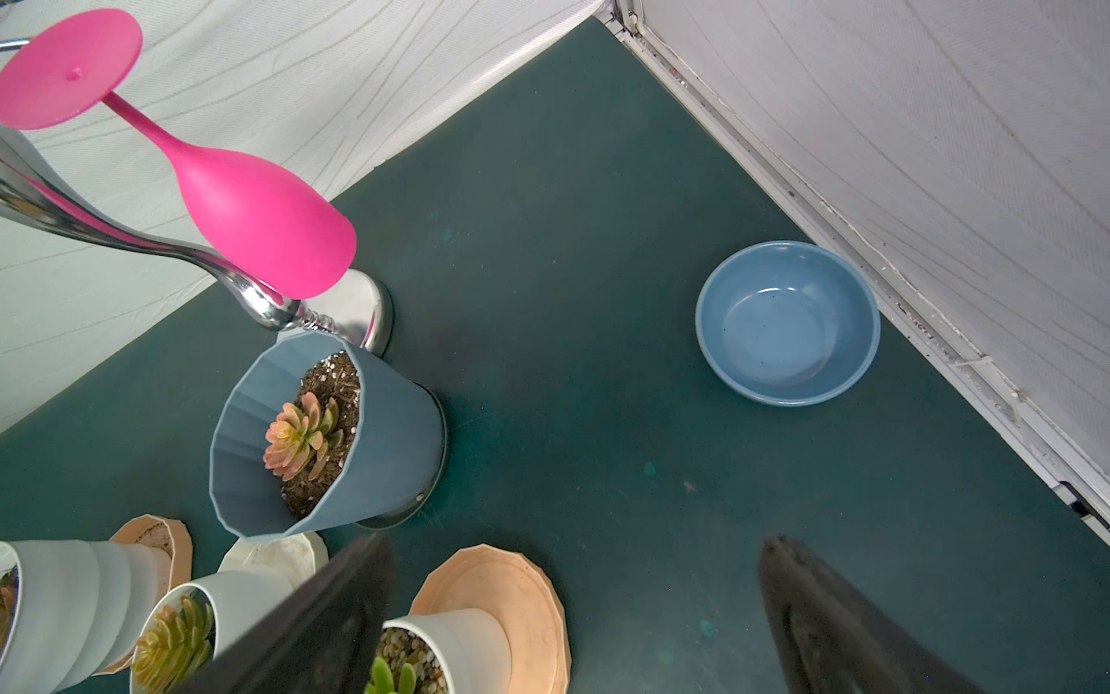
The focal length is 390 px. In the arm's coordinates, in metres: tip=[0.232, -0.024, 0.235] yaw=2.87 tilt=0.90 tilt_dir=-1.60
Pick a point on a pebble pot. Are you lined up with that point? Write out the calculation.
Pebble pot: at (463, 636)
Where the gripper would land if it went straight down: (654, 536)
Gap right in the image ~ -0.126 m
Gap up in the image ~ -0.058 m
Image right, in the arm's axes = (cos(yaw), sin(yaw)) = (cos(2.87), sin(2.87)) = (-0.963, 0.268)
Image up, in the arm's axes = (-sin(yaw), cos(yaw)) = (-0.268, -0.963)
Move = gap right * image right + gap up * image up = -0.126 * (-0.963, 0.268) + (-0.058) * (-0.268, -0.963) = (0.137, 0.022) m
New position = tip + move = (0.232, -0.024) + (0.137, 0.022) = (0.369, -0.002) m
Distance to move = sqrt(0.137**2 + 0.022**2) = 0.139 m
Lined up (within 0.02 m)? 0.139 >= 0.02, so no
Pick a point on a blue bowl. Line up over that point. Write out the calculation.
Blue bowl: at (712, 361)
Where the gripper would land if it went straight down: (654, 536)
Gap right in the image ~ 0.055 m
Gap up in the image ~ 0.115 m
Image right, in the arm's axes = (cos(yaw), sin(yaw)) = (cos(2.87), sin(2.87)) = (-0.963, 0.268)
Image up, in the arm's axes = (-sin(yaw), cos(yaw)) = (-0.268, -0.963)
Move = gap right * image right + gap up * image up = 0.055 * (-0.963, 0.268) + 0.115 * (-0.268, -0.963) = (-0.084, -0.096) m
New position = tip + move = (0.232, -0.024) + (-0.084, -0.096) = (0.148, -0.120) m
Distance to move = sqrt((-0.084)**2 + (-0.096)**2) = 0.128 m
Already lined up (within 0.02 m)? 0.128 >= 0.02, so no
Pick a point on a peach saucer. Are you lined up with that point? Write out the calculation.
Peach saucer: at (510, 595)
Where the gripper would land if it went straight down: (654, 536)
Gap right in the image ~ -0.114 m
Gap up in the image ~ -0.042 m
Image right, in the arm's axes = (cos(yaw), sin(yaw)) = (cos(2.87), sin(2.87)) = (-0.963, 0.268)
Image up, in the arm's axes = (-sin(yaw), cos(yaw)) = (-0.268, -0.963)
Move = gap right * image right + gap up * image up = -0.114 * (-0.963, 0.268) + (-0.042) * (-0.268, -0.963) = (0.121, 0.010) m
New position = tip + move = (0.232, -0.024) + (0.121, 0.010) = (0.353, -0.014) m
Distance to move = sqrt(0.121**2 + 0.010**2) = 0.121 m
Lined up (within 0.02 m)? 0.121 >= 0.02, so no
